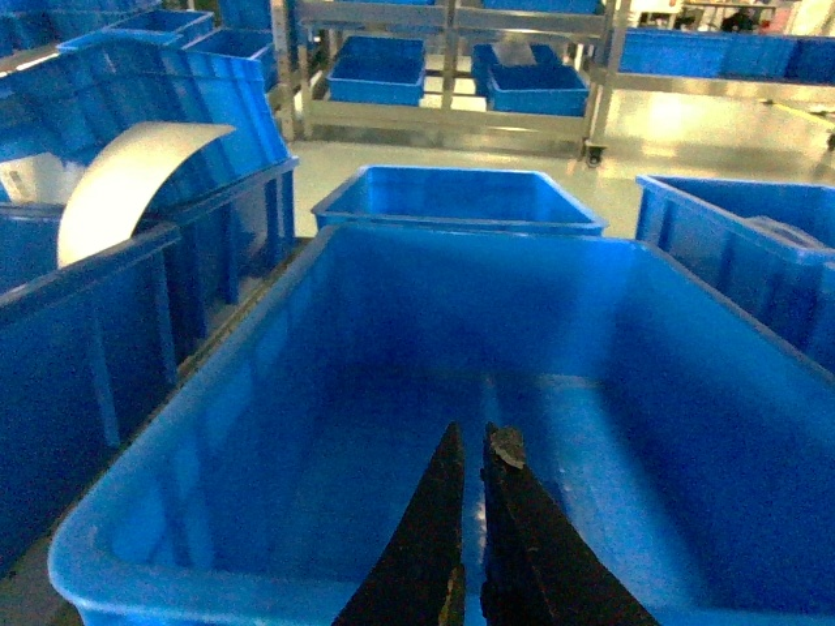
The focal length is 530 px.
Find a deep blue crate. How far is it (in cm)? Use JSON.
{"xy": [441, 198], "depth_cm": 93.9}
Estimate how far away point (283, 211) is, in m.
0.879
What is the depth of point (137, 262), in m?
0.443
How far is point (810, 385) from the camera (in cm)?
27.4
